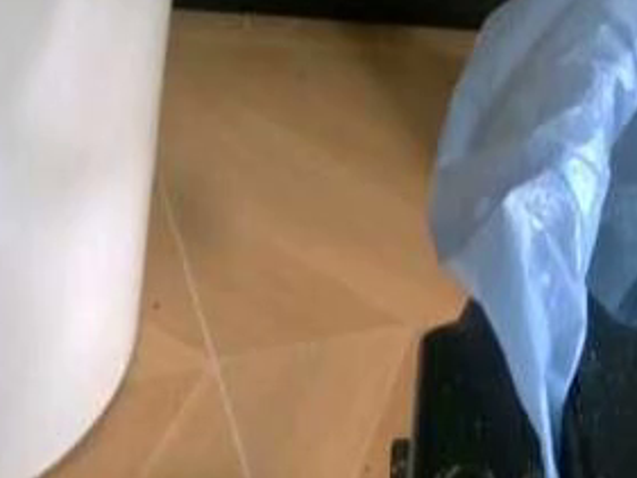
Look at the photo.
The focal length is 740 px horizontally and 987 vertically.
Query: Straight-line distance, the spot at pixel (234, 30) to the spot at pixel (53, 282) in centimetres?
Result: 55.7cm.
Query: Distance from camera: which is greater, the spot at pixel (289, 214) or the spot at pixel (366, 94)?
Result: The spot at pixel (366, 94).
Query: Let me check the distance from the spot at pixel (259, 404) to the spot at pixel (289, 214). In centimetres, please.
Result: 20.1cm.
Query: Distance of the spot at pixel (366, 94) relative to the spot at pixel (377, 234) in centimetres?
Result: 21.4cm.
Query: how far away is the spot at pixel (53, 282) from the camera in this shot
In centimetres, please.
Result: 48.1cm.
